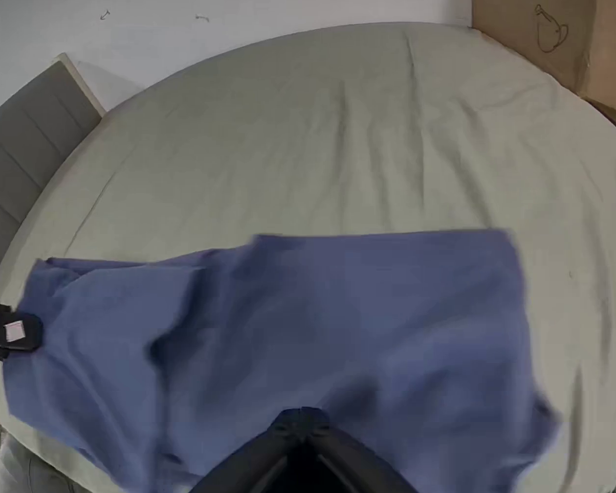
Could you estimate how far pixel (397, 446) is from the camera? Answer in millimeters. 117 millimeters
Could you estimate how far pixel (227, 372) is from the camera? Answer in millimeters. 157 millimeters
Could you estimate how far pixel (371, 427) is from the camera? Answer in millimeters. 127 millimeters
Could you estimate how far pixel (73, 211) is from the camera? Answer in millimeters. 401 millimeters
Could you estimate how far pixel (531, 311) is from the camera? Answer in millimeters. 148 millimeters
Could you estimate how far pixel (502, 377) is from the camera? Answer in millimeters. 126 millimeters
